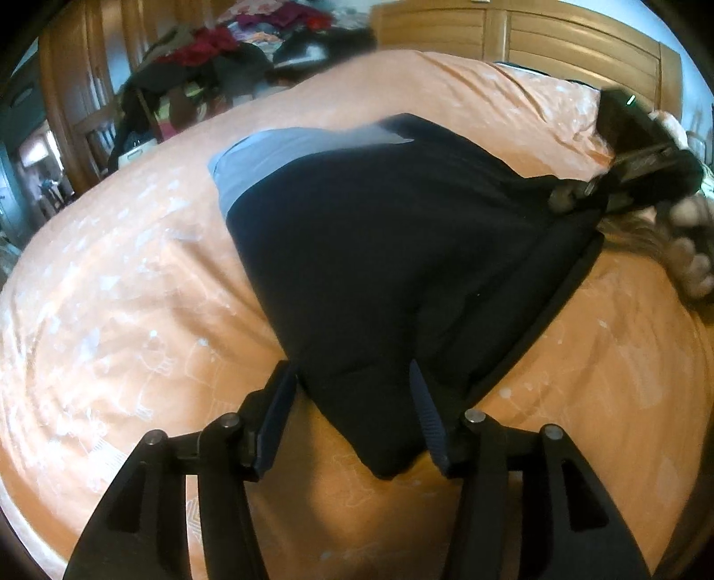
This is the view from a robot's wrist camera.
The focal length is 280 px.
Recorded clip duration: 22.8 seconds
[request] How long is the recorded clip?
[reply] The recorded clip is 22.8 seconds long.
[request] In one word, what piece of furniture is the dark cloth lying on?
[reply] Bed
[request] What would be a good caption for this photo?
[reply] Two grippers handle a piece of dark fabric spread out in a bedroom.
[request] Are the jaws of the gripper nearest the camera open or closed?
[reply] They are open.
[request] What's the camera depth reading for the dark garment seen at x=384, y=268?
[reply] Approximately 0.141 meters.
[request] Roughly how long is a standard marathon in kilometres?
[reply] A standard marathon is about 42.2 kilometres long.
